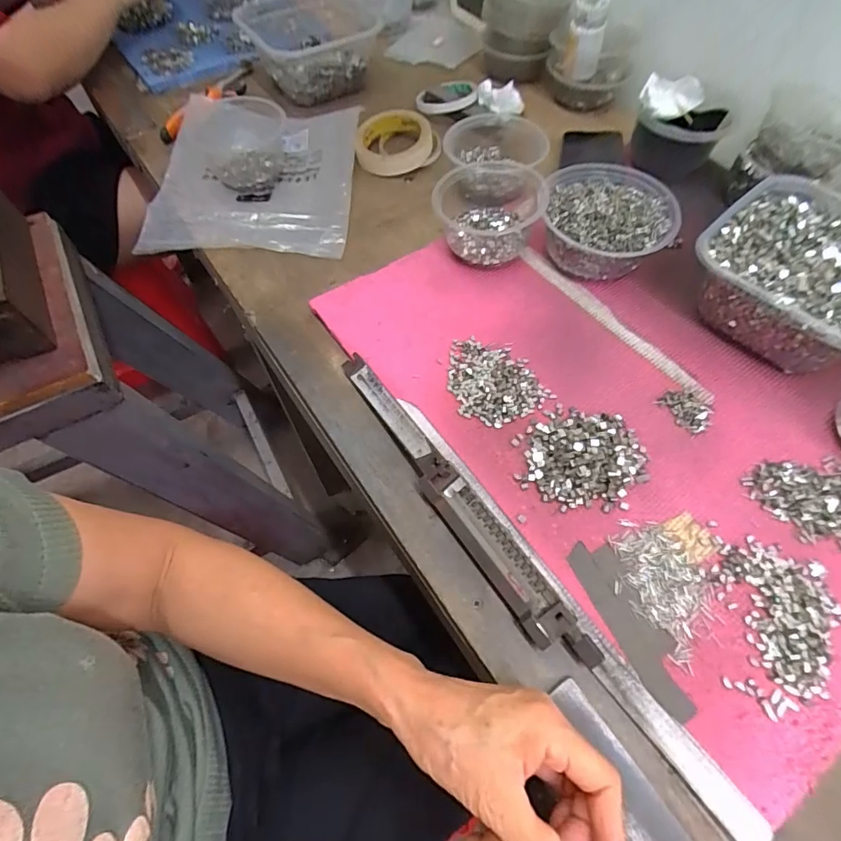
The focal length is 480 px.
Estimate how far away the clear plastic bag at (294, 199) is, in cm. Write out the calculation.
Opposite edges: (148, 204), (351, 204)
Physical size ~ 25.2 cm
Apparent size = 351 - 148 = 203 px
Depth = focal length * physical size / apparent size = 480 * 25.2 / 203 = 59.6 cm
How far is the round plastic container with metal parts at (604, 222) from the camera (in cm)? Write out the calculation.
Opposite edges: (544, 222), (681, 222)
Physical size ~ 14.4 cm
Apparent size = 681 - 544 = 137 px
Depth = focal length * physical size / apparent size = 480 * 14.4 / 137 = 50.5 cm
